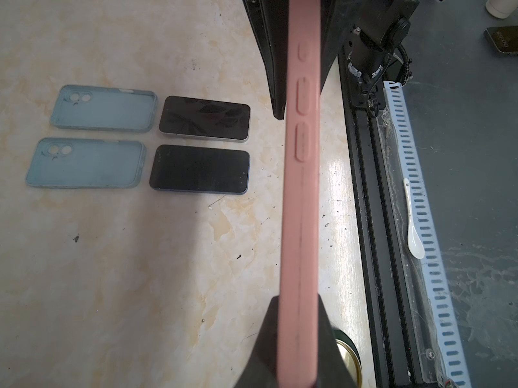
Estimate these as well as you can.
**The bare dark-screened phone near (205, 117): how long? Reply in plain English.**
I'd put the bare dark-screened phone near (205, 117) at 14.8 centimeters.

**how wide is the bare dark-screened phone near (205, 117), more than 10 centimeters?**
no

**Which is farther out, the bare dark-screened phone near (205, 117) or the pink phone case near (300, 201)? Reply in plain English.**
Looks like the bare dark-screened phone.

